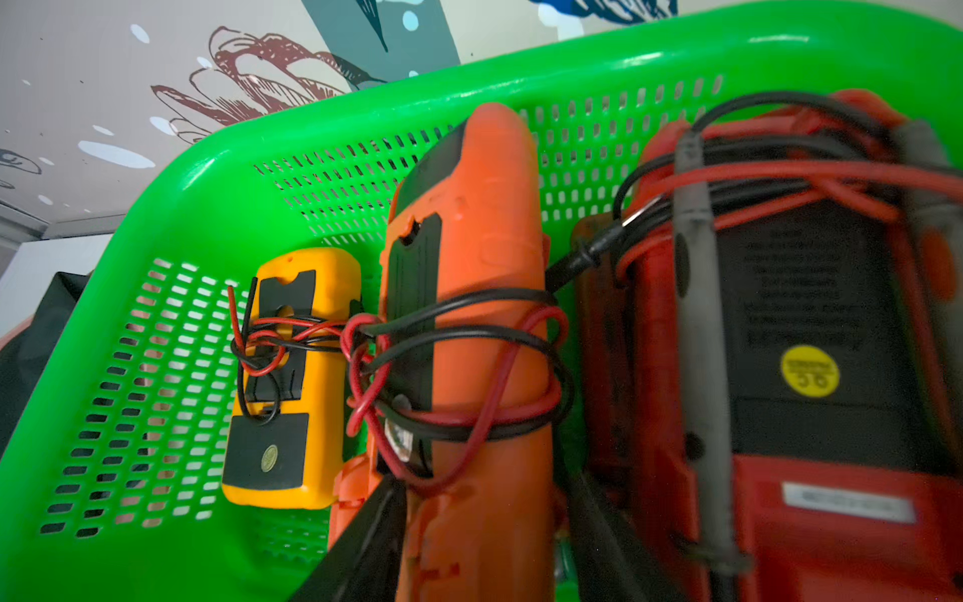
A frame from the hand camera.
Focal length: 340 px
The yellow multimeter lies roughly 135 millimeters from the fingertips.
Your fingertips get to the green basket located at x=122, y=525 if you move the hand 180 millimeters to the left, 81 millimeters down and 39 millimeters forward.
